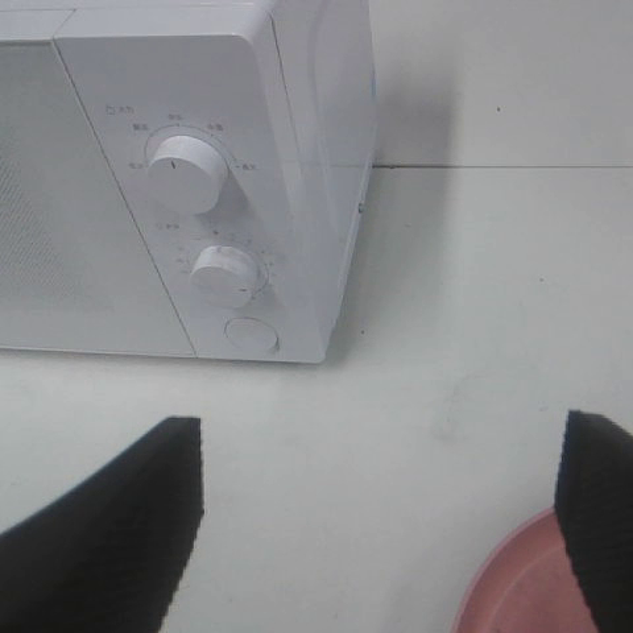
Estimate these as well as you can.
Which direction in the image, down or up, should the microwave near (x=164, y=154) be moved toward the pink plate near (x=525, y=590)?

down

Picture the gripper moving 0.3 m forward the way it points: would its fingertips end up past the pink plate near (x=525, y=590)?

yes

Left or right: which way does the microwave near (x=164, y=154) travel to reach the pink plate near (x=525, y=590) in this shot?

right

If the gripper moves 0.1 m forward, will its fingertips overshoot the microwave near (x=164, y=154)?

no

